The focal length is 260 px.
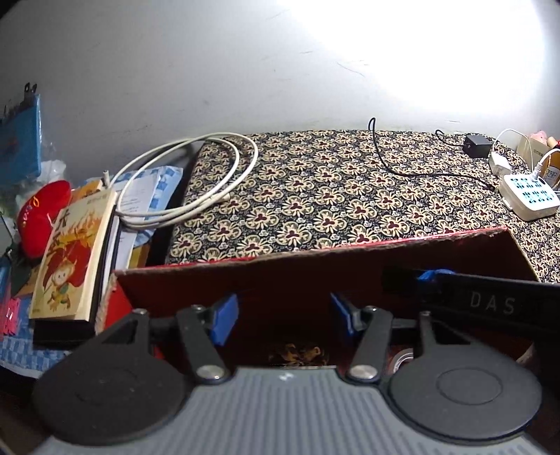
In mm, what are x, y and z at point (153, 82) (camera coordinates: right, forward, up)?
(-254, 380, 281)

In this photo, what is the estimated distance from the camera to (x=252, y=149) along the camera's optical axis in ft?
1.457

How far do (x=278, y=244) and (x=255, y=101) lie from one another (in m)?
0.299

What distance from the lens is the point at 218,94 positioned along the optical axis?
0.424 metres

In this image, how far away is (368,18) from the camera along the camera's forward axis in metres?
0.328

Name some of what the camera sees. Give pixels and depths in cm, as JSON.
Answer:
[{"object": "floral patterned cloth", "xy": [333, 189], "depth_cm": 36.8}]

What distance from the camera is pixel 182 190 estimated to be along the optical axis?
44.4 cm

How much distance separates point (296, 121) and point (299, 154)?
9.8cm

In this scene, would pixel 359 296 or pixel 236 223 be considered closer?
pixel 359 296

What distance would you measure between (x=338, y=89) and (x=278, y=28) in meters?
0.163

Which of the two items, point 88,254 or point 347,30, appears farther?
point 347,30

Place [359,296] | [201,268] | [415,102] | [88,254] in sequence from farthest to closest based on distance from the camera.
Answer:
[415,102] > [88,254] > [359,296] > [201,268]

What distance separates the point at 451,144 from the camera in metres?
0.471

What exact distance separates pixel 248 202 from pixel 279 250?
0.094 meters

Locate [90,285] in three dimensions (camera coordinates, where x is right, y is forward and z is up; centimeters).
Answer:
(-23.5, 23.7, -6.2)

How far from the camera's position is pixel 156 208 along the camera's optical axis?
0.371m

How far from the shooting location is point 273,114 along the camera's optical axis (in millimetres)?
464

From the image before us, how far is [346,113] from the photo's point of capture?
1.552 ft
